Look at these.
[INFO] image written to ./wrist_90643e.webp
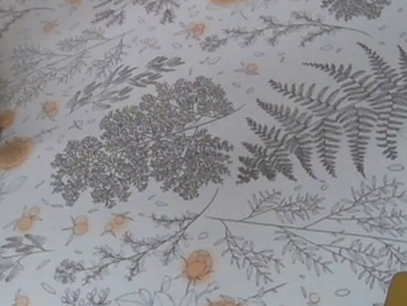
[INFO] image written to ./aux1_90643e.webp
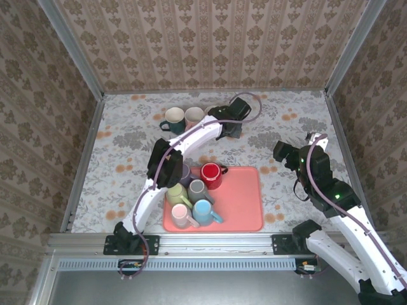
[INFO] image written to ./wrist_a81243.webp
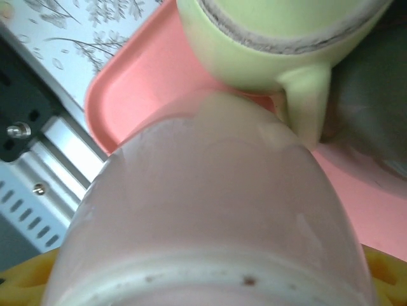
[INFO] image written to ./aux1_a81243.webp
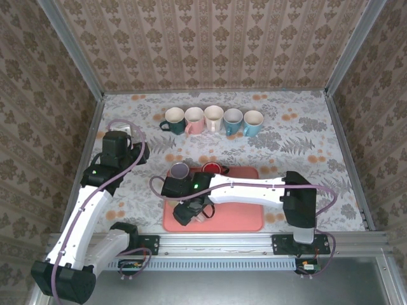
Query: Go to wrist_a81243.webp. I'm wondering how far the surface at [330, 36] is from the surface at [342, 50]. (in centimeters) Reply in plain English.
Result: 0.8cm or so.
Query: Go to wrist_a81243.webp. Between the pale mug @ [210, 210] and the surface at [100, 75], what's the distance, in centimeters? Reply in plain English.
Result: 14.8cm
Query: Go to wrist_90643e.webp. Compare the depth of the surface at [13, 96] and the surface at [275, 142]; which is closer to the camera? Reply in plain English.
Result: The surface at [275, 142].
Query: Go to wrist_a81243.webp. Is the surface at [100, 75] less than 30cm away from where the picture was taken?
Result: Yep.
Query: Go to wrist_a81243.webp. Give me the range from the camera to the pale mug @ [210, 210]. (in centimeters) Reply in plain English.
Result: 5.3cm, roughly.
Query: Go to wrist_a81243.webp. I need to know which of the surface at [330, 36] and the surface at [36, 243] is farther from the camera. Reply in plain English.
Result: It's the surface at [36, 243].
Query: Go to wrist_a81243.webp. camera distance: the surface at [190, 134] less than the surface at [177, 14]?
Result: Yep.
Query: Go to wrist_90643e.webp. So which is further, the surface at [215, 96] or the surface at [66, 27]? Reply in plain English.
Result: The more distant is the surface at [66, 27].
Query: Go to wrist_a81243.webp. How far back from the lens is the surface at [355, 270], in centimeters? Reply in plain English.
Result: That's 6.1cm.
